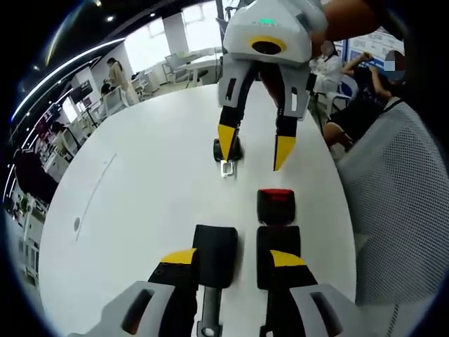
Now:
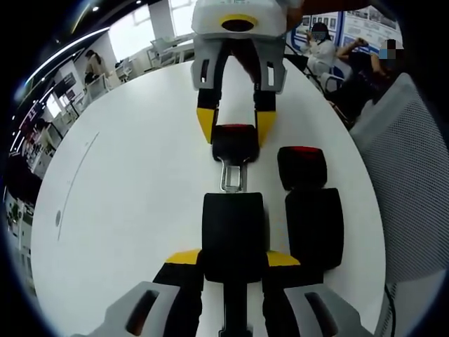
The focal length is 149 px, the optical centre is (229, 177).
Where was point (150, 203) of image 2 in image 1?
[161, 222]
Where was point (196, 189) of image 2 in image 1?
[196, 215]
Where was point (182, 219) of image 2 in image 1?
[184, 236]
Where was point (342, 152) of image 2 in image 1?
[325, 187]
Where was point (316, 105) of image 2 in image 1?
[308, 140]
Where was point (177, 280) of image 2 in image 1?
on the gripper
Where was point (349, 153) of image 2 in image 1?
[332, 187]
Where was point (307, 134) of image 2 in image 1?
[293, 171]
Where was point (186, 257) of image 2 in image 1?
on the gripper
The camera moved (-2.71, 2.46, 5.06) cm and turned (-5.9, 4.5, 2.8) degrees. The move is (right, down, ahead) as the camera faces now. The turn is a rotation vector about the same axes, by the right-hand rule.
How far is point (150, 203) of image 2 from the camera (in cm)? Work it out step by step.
In image 1: (161, 222)
Lens distortion: too large to triangulate
Depth ≈ 15.5 cm
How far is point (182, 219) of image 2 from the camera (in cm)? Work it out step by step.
In image 1: (184, 236)
Lens distortion: too large to triangulate
Depth ≈ 14.5 cm
